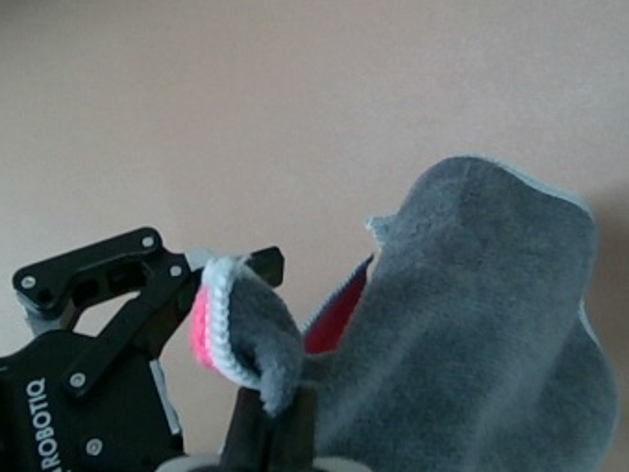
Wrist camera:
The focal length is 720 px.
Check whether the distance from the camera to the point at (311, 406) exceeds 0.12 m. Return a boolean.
true

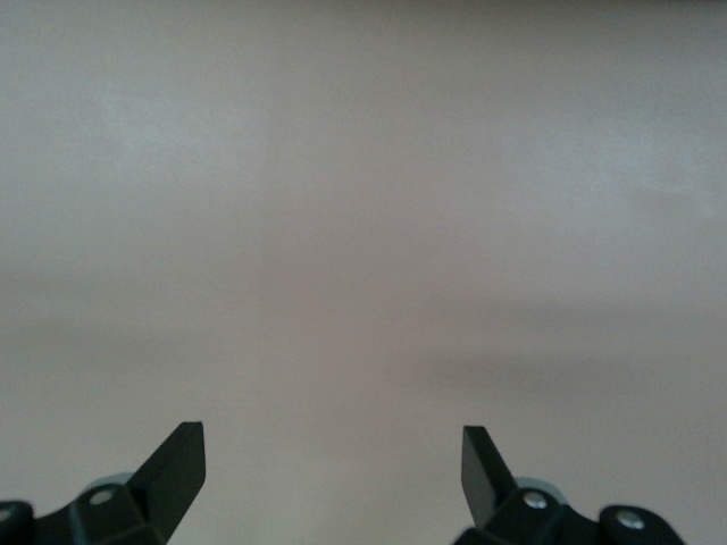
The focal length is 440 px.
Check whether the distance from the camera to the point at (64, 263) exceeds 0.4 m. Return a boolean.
true

